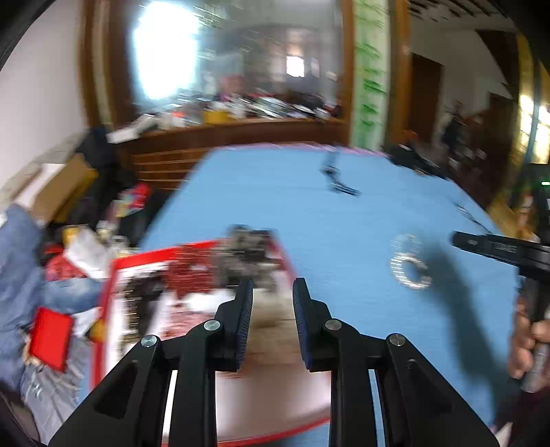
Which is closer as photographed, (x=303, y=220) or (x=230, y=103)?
(x=303, y=220)

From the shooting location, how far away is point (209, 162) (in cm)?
63.9

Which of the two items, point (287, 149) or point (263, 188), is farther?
point (287, 149)

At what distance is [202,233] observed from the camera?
1.217 feet

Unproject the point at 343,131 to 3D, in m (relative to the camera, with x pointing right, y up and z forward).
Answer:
(0.308, 0.431, 0.819)

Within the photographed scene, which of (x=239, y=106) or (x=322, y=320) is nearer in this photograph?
(x=322, y=320)

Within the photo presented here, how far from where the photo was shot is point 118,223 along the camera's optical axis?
831 mm

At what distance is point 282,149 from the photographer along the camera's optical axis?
698 mm

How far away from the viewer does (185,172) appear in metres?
0.959

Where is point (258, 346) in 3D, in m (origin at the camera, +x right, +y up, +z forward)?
(-0.015, -0.116, 0.189)

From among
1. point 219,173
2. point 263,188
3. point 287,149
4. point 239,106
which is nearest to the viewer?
point 263,188

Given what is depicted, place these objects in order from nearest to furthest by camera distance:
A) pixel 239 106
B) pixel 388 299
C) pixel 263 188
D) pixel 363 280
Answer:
pixel 388 299 → pixel 363 280 → pixel 263 188 → pixel 239 106

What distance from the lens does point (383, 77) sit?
72.2cm

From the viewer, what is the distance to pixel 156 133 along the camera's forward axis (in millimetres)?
820

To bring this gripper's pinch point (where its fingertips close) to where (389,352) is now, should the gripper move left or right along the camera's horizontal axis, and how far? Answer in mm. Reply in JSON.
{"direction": "right", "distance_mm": 42}

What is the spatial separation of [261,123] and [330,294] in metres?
0.748

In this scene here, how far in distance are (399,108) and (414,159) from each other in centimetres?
31.0

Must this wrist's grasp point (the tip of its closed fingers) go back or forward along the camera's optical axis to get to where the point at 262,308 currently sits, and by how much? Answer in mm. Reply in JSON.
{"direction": "forward", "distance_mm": 78}

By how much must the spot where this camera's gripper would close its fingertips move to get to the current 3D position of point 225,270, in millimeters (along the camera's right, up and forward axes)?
(-54, -11, 104)

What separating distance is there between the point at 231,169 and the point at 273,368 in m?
0.518

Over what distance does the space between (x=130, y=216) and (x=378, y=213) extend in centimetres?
101.3

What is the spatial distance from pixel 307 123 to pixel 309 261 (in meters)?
0.681

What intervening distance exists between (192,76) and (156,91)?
0.249m

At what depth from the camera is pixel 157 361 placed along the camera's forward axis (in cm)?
5.6

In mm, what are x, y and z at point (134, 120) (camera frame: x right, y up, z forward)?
(-828, 657, 936)

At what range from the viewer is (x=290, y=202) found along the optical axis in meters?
0.439

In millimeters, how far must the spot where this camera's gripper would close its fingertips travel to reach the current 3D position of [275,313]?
93
